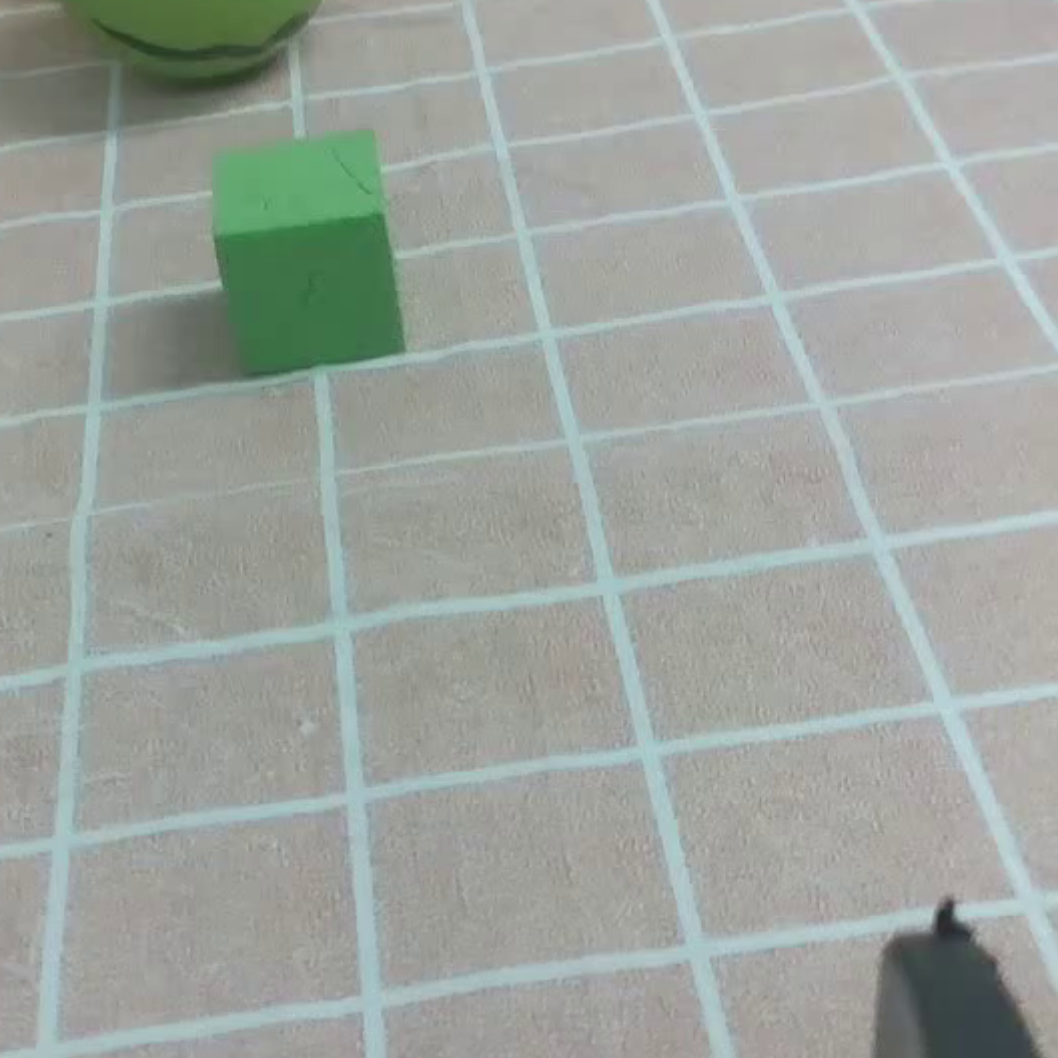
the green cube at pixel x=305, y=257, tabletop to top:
34 mm
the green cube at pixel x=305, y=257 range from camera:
364 mm
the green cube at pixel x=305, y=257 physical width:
35 mm
